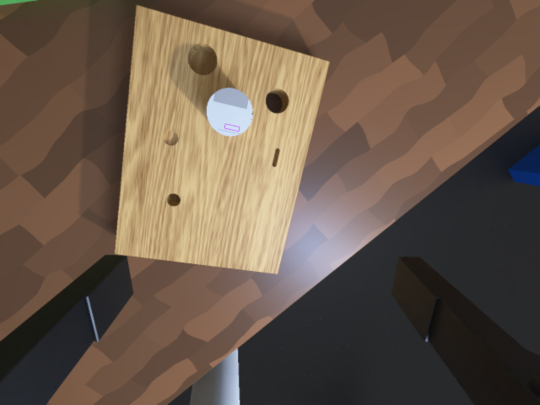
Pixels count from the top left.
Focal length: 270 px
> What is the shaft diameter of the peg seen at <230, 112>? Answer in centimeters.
3.5
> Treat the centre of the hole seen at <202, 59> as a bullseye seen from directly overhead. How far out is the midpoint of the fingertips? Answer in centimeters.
11.2
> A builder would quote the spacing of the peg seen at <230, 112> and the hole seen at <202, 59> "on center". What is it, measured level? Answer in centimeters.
4.7
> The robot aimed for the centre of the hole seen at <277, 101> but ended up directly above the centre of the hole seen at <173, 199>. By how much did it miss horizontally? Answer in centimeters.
12.7
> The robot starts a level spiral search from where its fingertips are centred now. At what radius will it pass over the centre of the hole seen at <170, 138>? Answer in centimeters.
7.6
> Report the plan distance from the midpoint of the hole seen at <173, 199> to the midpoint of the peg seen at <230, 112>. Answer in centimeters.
9.1
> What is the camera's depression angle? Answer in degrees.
73
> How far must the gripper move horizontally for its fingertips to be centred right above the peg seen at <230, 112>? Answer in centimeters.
6.7
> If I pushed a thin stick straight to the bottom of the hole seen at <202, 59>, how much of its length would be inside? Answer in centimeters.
2.0
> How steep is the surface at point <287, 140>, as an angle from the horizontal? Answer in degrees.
0
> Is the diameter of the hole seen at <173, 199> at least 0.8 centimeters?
Yep
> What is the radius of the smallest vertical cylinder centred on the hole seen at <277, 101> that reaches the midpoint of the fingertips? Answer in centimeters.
8.3
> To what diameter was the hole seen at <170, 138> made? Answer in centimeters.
1.2
